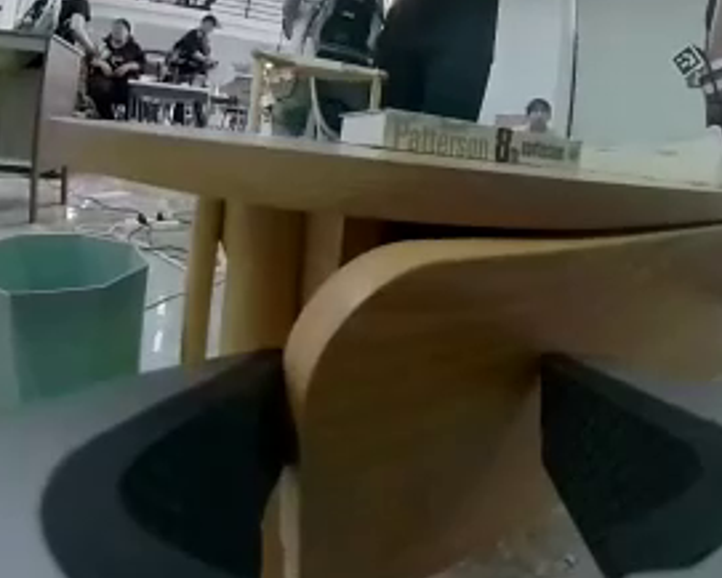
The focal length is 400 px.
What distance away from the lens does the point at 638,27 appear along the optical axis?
105.93 inches

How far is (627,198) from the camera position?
12.6cm

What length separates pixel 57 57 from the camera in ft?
4.318

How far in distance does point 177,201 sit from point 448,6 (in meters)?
1.876

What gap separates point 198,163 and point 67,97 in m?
2.124

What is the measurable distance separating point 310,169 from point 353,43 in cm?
171.0

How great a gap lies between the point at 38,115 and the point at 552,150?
6.028ft

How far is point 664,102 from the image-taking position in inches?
106.57

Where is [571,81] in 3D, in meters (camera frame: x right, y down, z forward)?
(2.273, -2.138, 3.526)

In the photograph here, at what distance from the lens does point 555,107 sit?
3.766 metres

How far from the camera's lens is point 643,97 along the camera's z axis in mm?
2876

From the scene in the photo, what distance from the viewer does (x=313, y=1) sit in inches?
58.11

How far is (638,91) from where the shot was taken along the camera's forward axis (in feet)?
9.543

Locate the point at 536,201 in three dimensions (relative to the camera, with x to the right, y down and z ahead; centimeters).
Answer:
(5.2, -2.4, 10.9)

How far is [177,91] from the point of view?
3.155 meters

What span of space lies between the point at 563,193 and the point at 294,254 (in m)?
0.102

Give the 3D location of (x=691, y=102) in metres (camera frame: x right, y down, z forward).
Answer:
(2.831, -1.416, 2.482)
